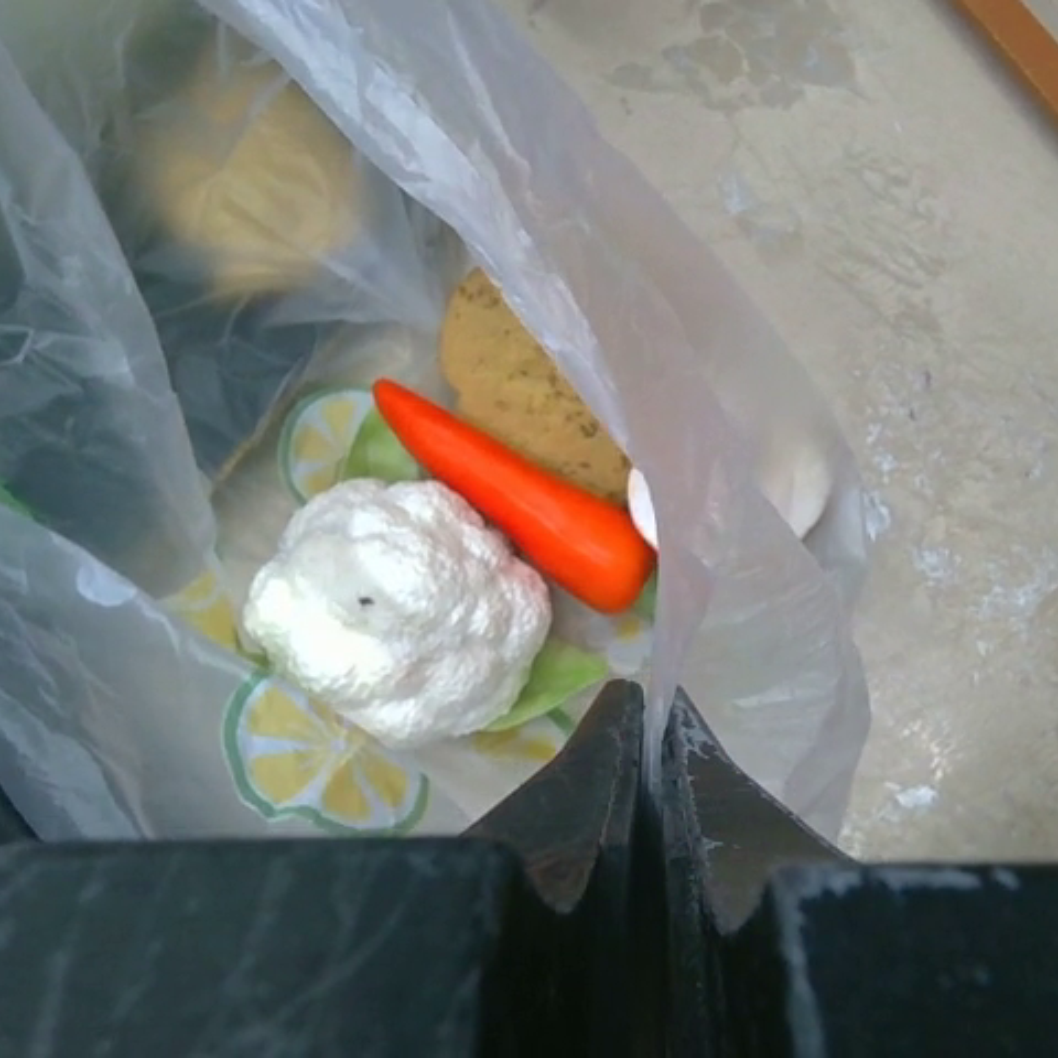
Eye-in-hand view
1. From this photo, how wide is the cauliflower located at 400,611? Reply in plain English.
112 millimeters, roughly.
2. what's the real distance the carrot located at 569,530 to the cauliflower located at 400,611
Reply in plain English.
I get 75 millimeters.
